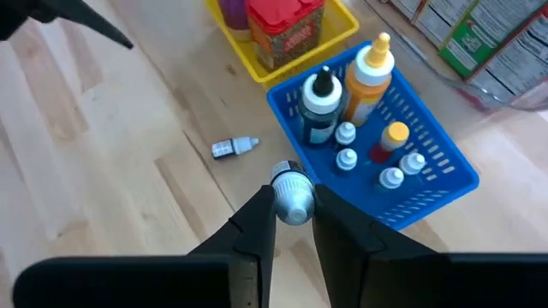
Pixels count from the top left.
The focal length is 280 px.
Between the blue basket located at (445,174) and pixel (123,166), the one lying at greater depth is pixel (123,166).
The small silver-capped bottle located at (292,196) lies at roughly 3.8 in from the camera.
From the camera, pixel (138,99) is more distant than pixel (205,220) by 1.8 in.
